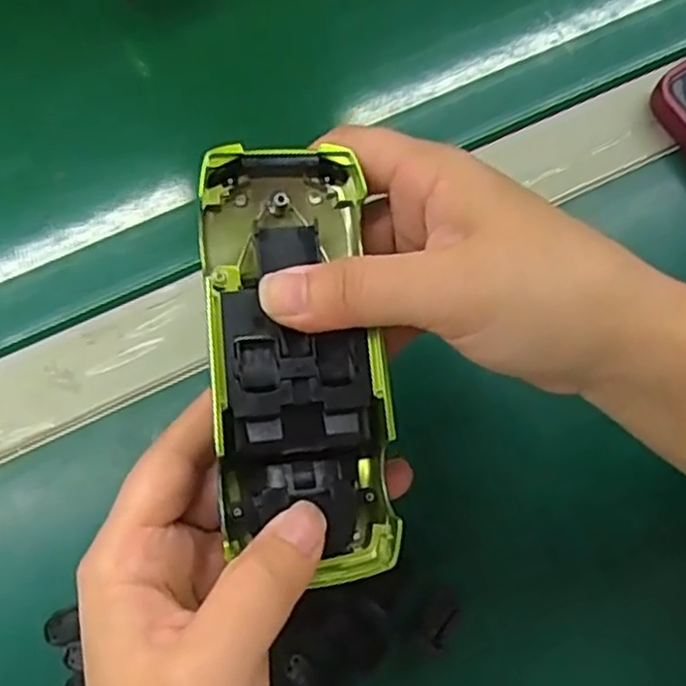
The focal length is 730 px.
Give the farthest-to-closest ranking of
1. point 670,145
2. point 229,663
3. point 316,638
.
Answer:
point 670,145
point 316,638
point 229,663

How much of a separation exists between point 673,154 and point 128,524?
29.2 cm

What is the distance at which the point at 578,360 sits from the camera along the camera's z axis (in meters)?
0.208

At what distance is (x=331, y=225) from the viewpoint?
246 millimetres

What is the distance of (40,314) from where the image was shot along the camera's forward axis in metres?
0.341

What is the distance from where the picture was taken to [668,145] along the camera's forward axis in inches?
13.63

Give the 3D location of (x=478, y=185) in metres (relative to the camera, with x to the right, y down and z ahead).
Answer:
(0.040, -0.046, 0.214)

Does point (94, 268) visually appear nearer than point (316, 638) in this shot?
No

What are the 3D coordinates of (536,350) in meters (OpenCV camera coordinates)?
(0.054, 0.002, 0.206)

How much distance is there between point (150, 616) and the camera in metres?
0.204

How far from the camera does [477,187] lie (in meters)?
0.214

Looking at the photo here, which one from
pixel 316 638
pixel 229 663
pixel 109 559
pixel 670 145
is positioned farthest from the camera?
pixel 670 145

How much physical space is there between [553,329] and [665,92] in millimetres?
199

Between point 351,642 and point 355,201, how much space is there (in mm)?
174

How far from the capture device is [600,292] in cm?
20.0

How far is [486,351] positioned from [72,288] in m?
0.222

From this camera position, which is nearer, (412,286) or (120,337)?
(412,286)

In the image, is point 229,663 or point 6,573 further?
point 6,573

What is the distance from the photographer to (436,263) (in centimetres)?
19.8

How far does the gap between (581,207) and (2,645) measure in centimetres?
31.3

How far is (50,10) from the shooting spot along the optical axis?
376 mm

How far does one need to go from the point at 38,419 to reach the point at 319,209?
158 mm

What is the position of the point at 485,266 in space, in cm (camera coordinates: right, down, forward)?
(3.8, -2.0, 19.7)
